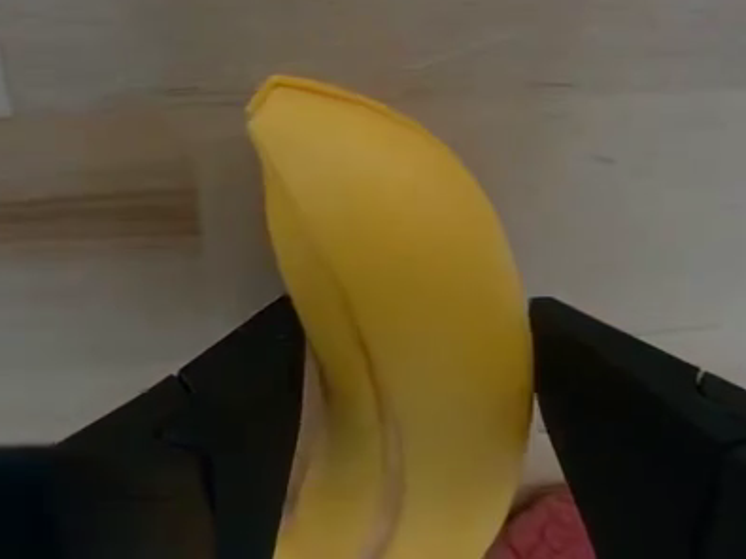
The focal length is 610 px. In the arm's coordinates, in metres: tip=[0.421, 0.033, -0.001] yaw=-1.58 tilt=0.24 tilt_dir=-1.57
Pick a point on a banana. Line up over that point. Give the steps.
Banana: at (391, 254)
Where the gripper would land: (417, 331)
Gap right in the picture ≈ -0.009 m
Gap up in the picture ≈ 0.022 m
Picture right, in the arm's axes = (cos(yaw), sin(yaw)) = (cos(-1.58), sin(-1.58)) = (-0.009, -1.000)
Picture up, in the arm's axes = (-sin(yaw), cos(yaw)) = (1.000, -0.009)
Move = gap right * picture right + gap up * picture up = -0.009 * (-0.009, -1.000) + 0.022 * (1.000, -0.009) = (0.022, 0.009) m
Goal = tip + move = (0.421, 0.033) + (0.022, 0.009) = (0.443, 0.042) m
Length of the move = sqrt(0.022^2 + 0.009^2) = 0.024 m
Already lined up (within 0.02 m)? 0.024 >= 0.02, so no
